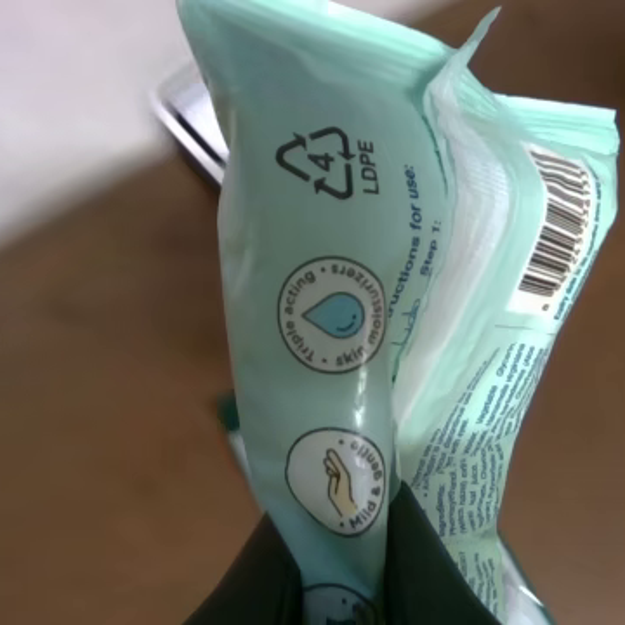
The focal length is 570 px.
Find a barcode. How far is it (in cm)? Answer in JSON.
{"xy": [561, 242], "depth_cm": 10.1}
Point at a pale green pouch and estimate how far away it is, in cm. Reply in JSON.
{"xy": [419, 207], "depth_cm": 7.9}
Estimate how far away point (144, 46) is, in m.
0.459
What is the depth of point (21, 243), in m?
0.519
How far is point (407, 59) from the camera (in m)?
0.092
